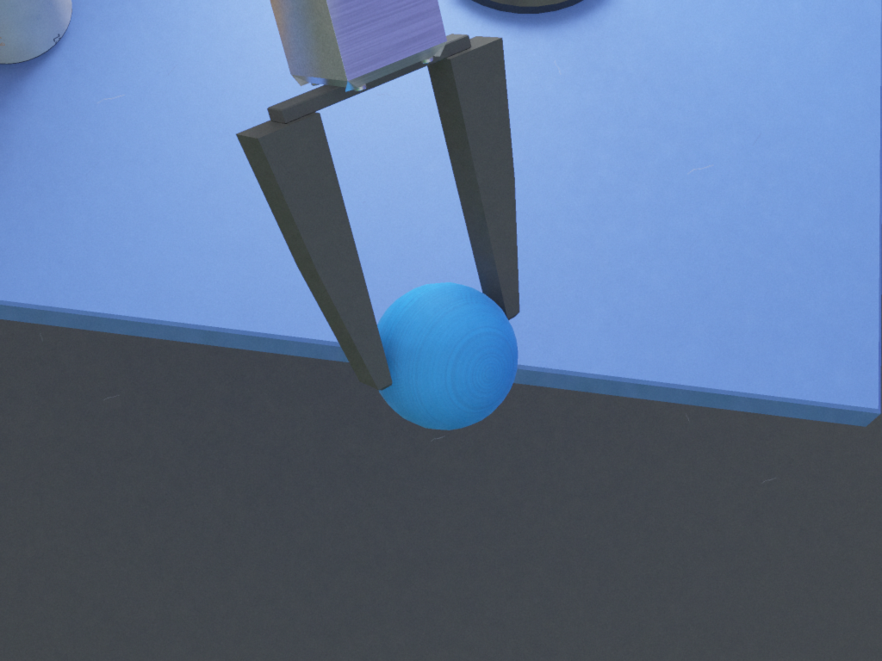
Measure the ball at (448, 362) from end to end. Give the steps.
Real span: about 6.5 cm
Edges: (447, 282), (449, 429)
Span in pixels = sqrt((449 - 447)^2 + (429 - 282)^2) = 147 px
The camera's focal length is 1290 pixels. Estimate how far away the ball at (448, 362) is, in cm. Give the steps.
Depth = focal length * real span / span in pixels = 1290 * 6.5 / 147 = 57.0 cm
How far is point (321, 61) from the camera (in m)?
0.508
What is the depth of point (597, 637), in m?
1.335
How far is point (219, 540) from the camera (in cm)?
136.4
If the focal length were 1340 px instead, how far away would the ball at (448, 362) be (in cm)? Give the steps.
Depth = focal length * real span / span in pixels = 1340 * 6.5 / 147 = 59.3 cm
